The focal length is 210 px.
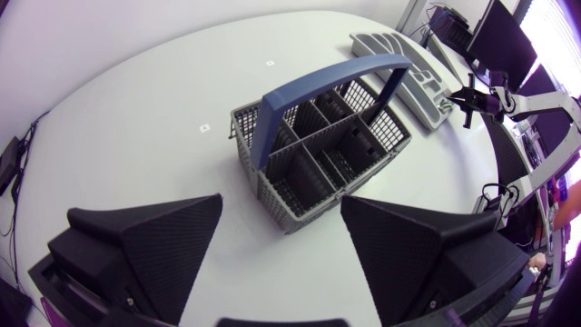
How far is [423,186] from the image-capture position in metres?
0.359

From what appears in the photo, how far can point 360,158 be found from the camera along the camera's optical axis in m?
0.298

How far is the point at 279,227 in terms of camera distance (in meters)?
0.293

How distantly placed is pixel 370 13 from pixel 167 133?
115.1 cm

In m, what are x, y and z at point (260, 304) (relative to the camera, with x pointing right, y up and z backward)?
(-0.030, -0.223, -0.231)

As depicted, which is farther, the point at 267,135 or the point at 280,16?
the point at 280,16

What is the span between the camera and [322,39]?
1.882ft

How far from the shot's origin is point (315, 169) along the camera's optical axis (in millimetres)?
235

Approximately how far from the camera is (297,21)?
0.621 m

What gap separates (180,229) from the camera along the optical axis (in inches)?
2.56

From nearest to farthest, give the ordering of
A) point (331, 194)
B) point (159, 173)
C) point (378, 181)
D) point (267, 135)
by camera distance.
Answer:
point (267, 135)
point (331, 194)
point (159, 173)
point (378, 181)

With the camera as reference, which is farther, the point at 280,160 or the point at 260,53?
the point at 260,53

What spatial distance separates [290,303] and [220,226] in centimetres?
15.7

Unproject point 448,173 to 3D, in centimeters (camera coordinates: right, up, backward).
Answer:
(41.6, -6.4, -38.6)

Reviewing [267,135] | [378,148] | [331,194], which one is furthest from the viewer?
[378,148]

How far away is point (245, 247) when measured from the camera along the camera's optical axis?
27.3 cm

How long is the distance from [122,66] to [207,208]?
1.997 feet

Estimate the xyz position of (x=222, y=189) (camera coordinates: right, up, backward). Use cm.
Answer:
(-9.3, -6.5, -31.2)

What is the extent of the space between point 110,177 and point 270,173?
1.011 ft

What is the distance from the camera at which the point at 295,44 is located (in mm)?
535

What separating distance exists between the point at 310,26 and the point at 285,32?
114mm

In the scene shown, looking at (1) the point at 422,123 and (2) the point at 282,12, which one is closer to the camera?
(1) the point at 422,123

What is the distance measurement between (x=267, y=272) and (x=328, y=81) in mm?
261
